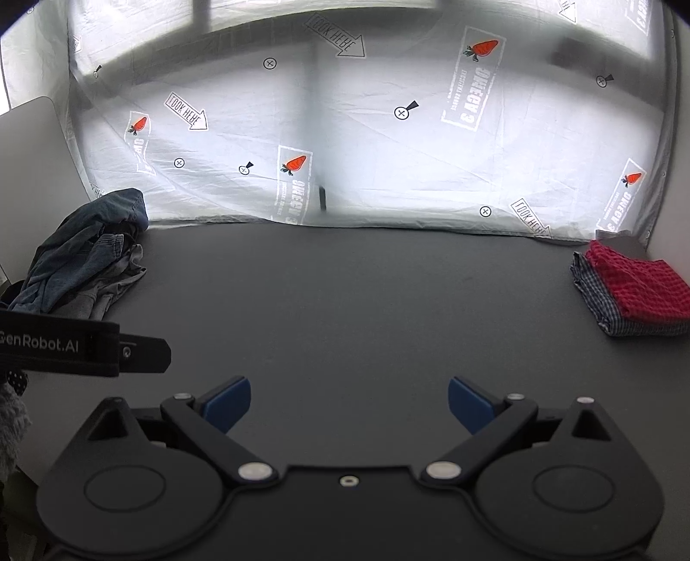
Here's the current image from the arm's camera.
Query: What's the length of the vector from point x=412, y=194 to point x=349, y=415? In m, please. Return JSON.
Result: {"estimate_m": 0.525}
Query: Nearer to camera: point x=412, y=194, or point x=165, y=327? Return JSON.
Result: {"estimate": "point x=165, y=327"}
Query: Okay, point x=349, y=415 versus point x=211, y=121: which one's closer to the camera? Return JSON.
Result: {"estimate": "point x=349, y=415"}
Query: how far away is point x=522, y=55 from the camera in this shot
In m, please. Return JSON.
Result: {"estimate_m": 0.432}
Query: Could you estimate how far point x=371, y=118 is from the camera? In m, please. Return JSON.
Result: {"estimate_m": 0.589}
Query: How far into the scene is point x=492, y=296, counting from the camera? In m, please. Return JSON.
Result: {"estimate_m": 0.560}
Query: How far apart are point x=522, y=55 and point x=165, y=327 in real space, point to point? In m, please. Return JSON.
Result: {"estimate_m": 0.870}
